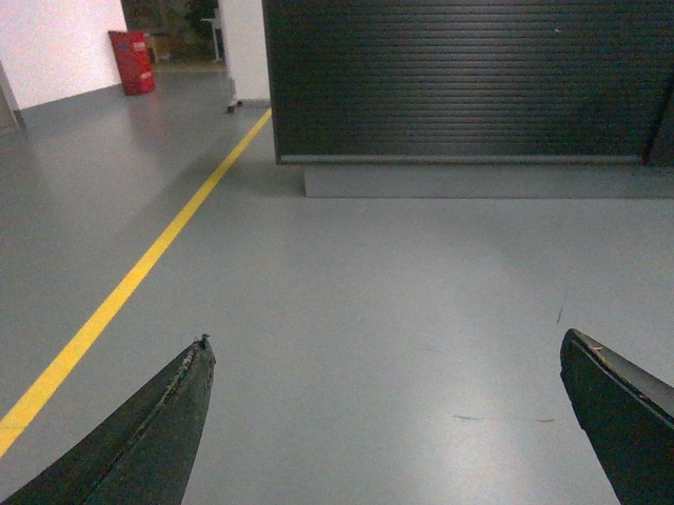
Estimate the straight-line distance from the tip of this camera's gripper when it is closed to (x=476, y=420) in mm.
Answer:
761

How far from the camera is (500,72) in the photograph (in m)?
1.348

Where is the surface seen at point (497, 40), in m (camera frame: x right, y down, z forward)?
(0.465, -0.688, 1.301)

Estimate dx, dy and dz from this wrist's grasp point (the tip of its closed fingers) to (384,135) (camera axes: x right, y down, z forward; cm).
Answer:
(12.2, -46.1, 135.5)

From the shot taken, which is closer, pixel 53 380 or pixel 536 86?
pixel 53 380

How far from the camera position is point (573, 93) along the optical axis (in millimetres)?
1375

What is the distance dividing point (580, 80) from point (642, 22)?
8.40 inches

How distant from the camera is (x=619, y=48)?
1.310 meters

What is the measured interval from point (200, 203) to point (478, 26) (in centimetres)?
114.1

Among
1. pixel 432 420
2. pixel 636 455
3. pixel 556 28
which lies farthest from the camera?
pixel 556 28

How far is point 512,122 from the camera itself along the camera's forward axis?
142.2cm

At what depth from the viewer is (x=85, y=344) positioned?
37.34 inches

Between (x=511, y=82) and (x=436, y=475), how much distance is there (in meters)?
1.214

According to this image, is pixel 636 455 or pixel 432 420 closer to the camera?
pixel 636 455

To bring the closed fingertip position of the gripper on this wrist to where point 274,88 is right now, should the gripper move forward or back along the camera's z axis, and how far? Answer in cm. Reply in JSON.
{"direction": "forward", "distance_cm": 128.9}

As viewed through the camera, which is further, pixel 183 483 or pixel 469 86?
pixel 469 86

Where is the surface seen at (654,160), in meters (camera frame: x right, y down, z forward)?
(1.073, -0.357, 1.468)

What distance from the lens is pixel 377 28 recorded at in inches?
51.10

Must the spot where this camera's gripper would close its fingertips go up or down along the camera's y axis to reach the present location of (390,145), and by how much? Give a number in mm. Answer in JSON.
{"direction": "up", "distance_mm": 429}

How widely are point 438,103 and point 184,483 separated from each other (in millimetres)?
1469

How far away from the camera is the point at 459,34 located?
1.295 meters

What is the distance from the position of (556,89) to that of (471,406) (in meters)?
1.107

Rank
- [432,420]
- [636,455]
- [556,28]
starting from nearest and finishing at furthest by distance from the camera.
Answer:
[636,455], [432,420], [556,28]

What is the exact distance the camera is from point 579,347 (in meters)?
0.091

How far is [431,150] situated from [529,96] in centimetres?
35.4

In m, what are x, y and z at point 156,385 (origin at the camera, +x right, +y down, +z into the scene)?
(-0.037, 0.024, 0.082)

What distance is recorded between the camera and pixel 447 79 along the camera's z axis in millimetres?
1362
